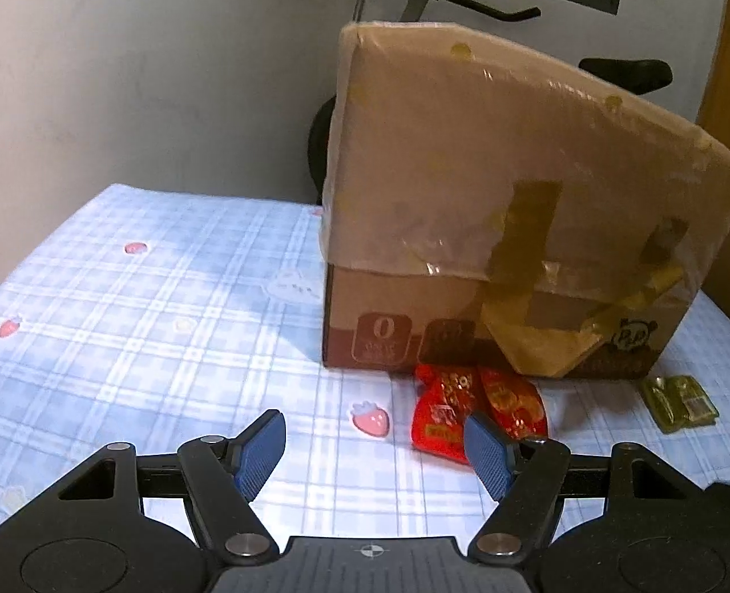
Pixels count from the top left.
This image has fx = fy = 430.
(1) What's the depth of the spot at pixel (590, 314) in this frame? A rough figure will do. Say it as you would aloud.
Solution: twenty-five centimetres
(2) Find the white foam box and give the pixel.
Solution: no white foam box in this image
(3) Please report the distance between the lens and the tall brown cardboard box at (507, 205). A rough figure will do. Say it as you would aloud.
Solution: twenty-two centimetres
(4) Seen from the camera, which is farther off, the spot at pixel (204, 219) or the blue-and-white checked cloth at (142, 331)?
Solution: the spot at pixel (204, 219)
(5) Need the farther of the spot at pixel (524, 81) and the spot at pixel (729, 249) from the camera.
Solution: the spot at pixel (729, 249)
